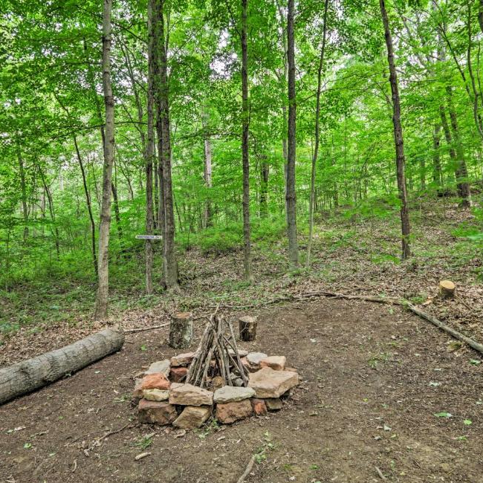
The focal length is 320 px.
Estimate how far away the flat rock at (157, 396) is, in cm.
412.1
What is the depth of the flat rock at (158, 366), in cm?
485.2
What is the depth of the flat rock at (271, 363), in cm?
469.1
